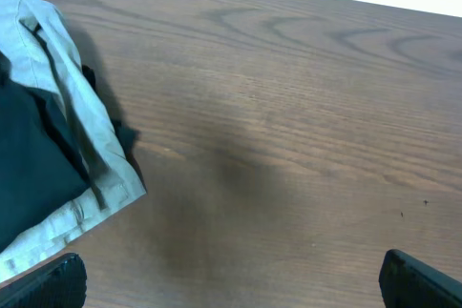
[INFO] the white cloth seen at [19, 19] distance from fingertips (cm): 32.4
